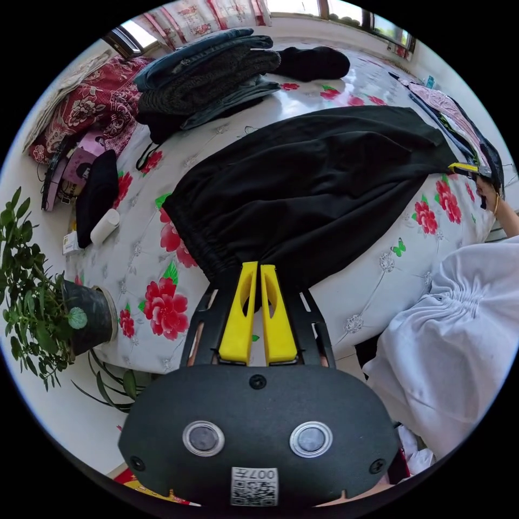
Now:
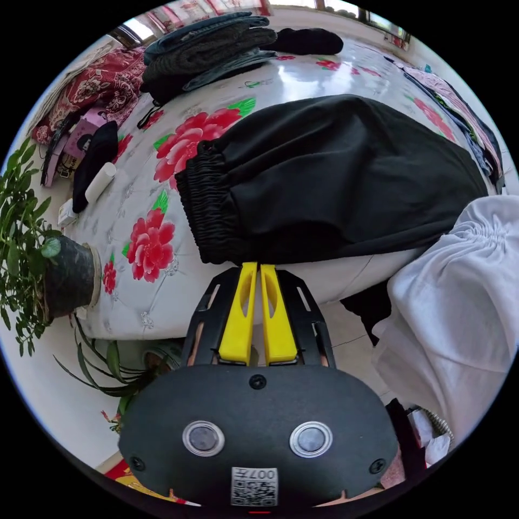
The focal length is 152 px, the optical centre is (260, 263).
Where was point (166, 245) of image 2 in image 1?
[181, 314]
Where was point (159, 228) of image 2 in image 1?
[173, 297]
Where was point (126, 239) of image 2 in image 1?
[140, 296]
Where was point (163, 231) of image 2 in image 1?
[177, 301]
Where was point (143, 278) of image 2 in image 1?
[163, 335]
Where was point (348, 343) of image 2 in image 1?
[343, 360]
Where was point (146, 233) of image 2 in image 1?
[160, 297]
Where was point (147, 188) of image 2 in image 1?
[156, 253]
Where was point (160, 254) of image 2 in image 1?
[176, 320]
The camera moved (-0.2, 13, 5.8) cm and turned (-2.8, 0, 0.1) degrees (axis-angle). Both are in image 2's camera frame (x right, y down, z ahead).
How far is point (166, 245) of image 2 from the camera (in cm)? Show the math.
In image 1: (181, 314)
Lens distortion: too large to triangulate
Depth by eye ~ 24.5 cm
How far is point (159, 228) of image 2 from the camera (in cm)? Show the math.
In image 1: (173, 297)
Lens distortion: too large to triangulate
Depth by eye ~ 25.2 cm
